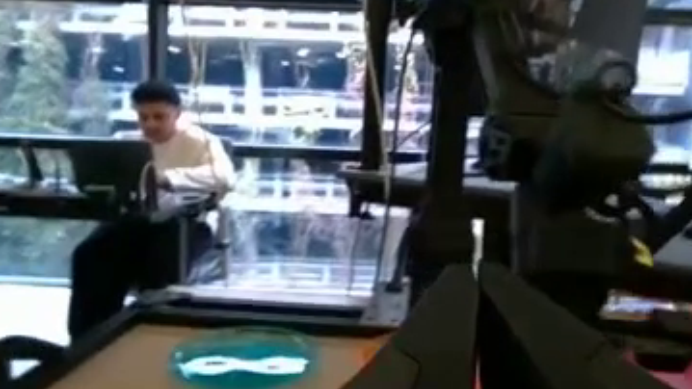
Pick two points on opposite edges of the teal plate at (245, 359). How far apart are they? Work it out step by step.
Physical size ≈ 14.9 cm
Opposite edges: (172, 361), (315, 361)
Size in pixels = 315 - 172 = 143 px
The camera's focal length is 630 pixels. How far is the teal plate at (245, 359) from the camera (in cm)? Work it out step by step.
Depth = focal length * physical size / size in pixels = 630 * 14.9 / 143 = 65.6 cm
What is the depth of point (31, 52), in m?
3.063
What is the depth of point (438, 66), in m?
0.698
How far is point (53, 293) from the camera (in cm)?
312.9
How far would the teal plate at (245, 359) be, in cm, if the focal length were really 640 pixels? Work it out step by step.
Depth = focal length * physical size / size in pixels = 640 * 14.9 / 143 = 66.7 cm
